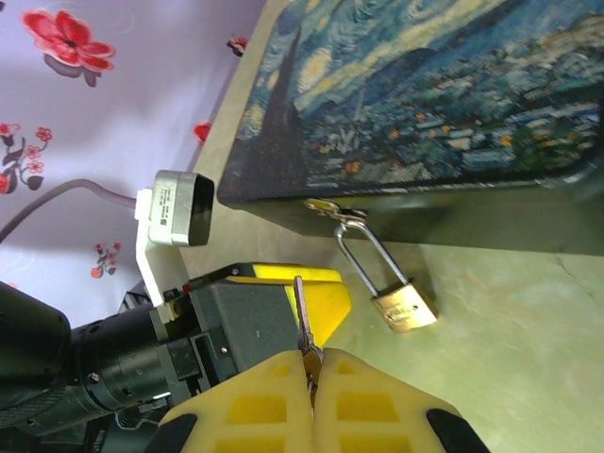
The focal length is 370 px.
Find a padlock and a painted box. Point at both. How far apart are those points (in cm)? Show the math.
Padlock: at (403, 309), depth ≈ 20.7 cm
Painted box: at (441, 117), depth ≈ 14.5 cm
Offset in the image plane ≈ 9.0 cm
Depth offset = 20.7 − 14.5 = 6.2 cm
Straight-line distance = √(offset in the image plane² + depth offset²) = √(9.0² + 6.2²) = 10.9 cm
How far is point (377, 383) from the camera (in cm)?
7.3
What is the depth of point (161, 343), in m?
0.181
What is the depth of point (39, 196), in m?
0.564
